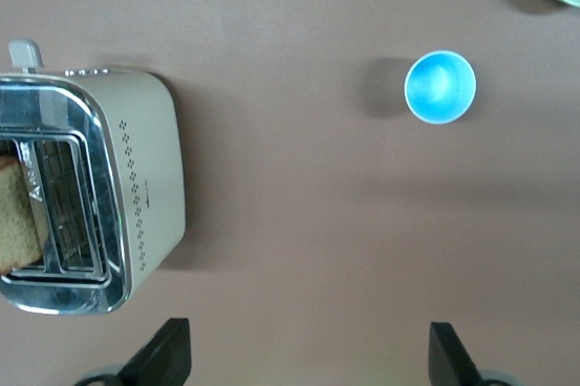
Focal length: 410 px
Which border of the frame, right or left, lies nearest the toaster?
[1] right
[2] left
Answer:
2
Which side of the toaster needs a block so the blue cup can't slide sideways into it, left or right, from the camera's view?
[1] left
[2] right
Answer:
2
